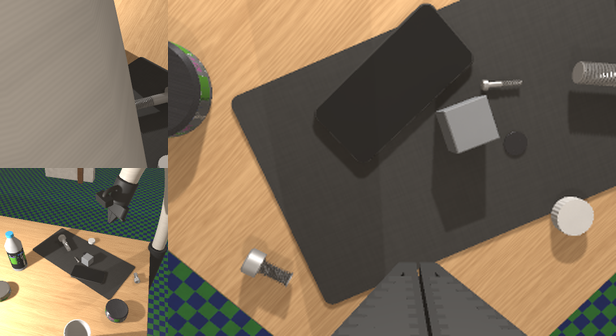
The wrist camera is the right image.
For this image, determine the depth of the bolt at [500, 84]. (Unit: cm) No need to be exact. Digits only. 37
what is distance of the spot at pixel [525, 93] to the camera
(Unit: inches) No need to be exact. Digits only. 15
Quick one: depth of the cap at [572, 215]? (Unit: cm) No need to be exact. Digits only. 38
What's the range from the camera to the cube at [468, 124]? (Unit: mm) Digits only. 338
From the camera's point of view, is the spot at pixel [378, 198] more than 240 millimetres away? Yes.
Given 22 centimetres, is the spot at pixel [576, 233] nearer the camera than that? No.
